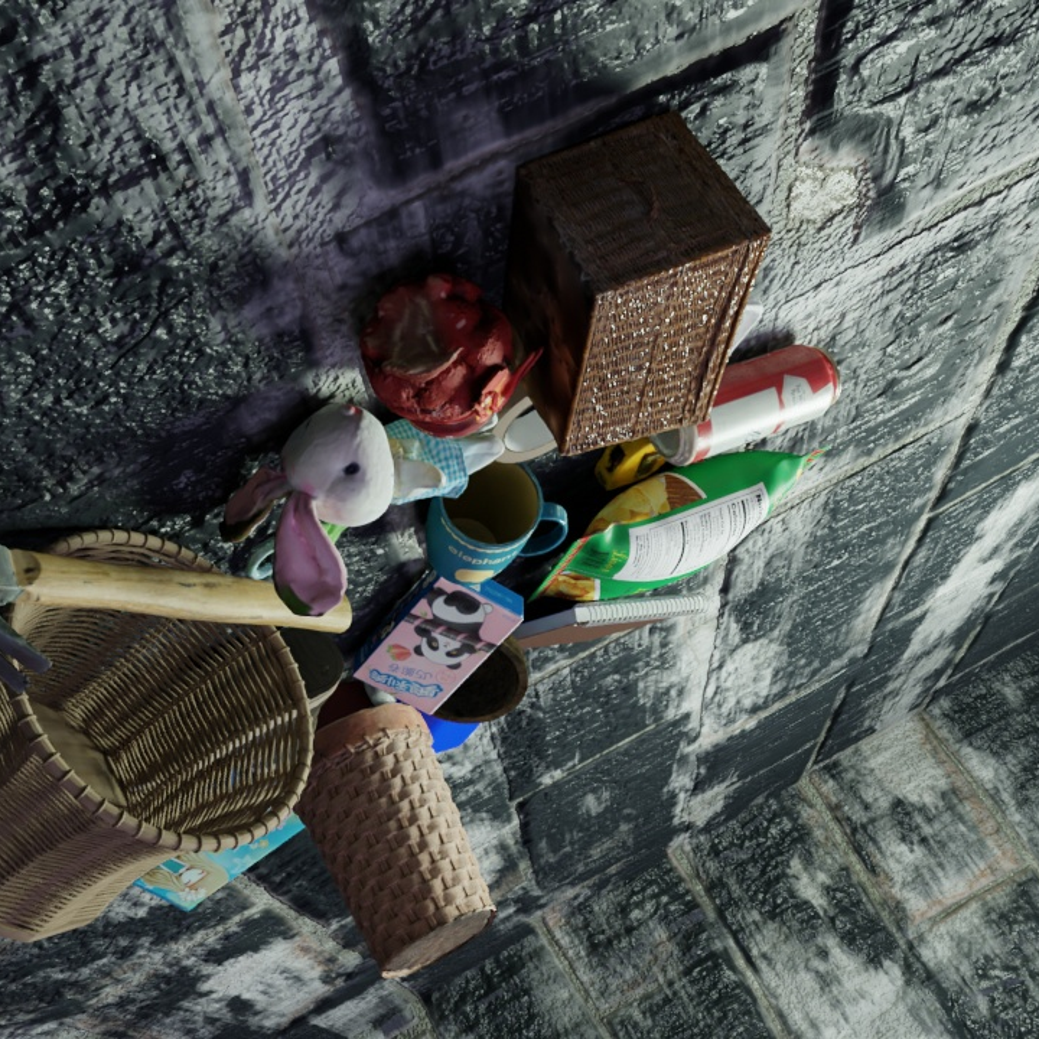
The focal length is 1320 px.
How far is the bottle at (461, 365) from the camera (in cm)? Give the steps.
Edges: (382, 295), (499, 413)
Physical span: about 10.3 cm
Apparent span = sqrt((499 - 382)^2 + (413 - 295)^2) = 166 px
Distance = focal length * physical span / apparent span = 1320 * 10.3 / 166 = 81.9 cm
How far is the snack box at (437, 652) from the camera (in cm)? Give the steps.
Edges: (492, 579), (395, 698)
Physical span: about 13.8 cm
Apparent span = sqrt((492 - 395)^2 + (698 - 579)^2) = 154 px
Distance = focal length * physical span / apparent span = 1320 * 13.8 / 154 = 118.3 cm
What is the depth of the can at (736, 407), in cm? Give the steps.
Edges: (651, 440), (836, 366)
Physical span: about 16.8 cm
Apparent span = sqrt((836 - 651)^2 + (440 - 366)^2) = 199 px
Distance = focal length * physical span / apparent span = 1320 * 16.8 / 199 = 111.4 cm
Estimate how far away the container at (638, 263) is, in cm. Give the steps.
Edges: (636, 122), (636, 438)
Physical span: about 20.1 cm
Apparent span = 438 - 122 = 316 px
Distance = focal length * physical span / apparent span = 1320 * 20.1 / 316 = 84.0 cm
